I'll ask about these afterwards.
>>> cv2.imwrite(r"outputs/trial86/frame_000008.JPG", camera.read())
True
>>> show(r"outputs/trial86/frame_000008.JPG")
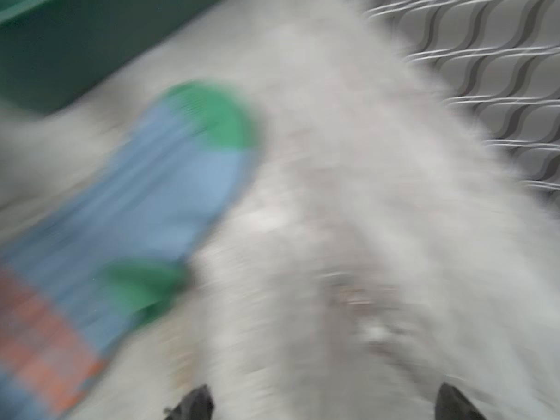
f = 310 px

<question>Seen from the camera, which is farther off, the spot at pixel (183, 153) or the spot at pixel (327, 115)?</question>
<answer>the spot at pixel (327, 115)</answer>
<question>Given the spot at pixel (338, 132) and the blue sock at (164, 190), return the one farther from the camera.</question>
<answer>the spot at pixel (338, 132)</answer>
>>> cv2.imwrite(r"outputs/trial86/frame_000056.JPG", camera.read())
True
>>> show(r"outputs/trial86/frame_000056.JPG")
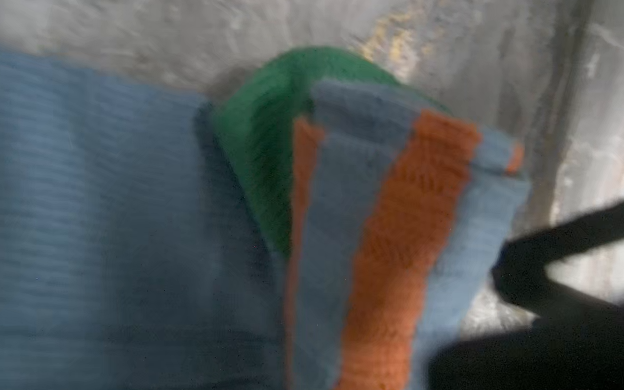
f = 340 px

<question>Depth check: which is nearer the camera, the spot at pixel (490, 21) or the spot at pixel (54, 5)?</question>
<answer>the spot at pixel (54, 5)</answer>
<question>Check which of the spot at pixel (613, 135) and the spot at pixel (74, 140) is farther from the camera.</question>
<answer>the spot at pixel (613, 135)</answer>
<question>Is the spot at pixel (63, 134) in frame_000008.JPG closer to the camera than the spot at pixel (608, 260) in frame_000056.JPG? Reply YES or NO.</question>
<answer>NO</answer>
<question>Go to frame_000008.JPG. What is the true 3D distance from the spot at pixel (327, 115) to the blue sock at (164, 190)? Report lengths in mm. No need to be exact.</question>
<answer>178mm</answer>
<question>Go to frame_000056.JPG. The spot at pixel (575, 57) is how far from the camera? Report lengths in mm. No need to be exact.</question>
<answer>104mm</answer>
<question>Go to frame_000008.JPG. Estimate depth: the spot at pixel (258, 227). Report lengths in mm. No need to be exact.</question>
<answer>267mm</answer>
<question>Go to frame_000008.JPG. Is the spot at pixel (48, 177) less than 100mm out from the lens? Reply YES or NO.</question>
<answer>NO</answer>
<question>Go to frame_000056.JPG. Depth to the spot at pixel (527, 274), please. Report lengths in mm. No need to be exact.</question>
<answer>82mm</answer>
